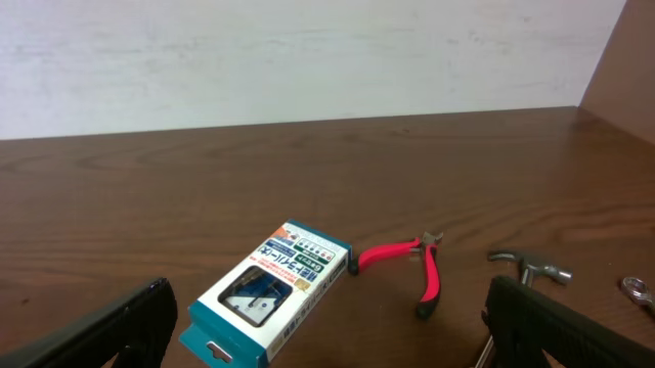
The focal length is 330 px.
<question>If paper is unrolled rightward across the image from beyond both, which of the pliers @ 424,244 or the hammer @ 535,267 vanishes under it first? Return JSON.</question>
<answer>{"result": "the pliers"}</answer>
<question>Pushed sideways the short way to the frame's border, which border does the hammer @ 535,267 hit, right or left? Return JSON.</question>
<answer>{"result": "right"}</answer>
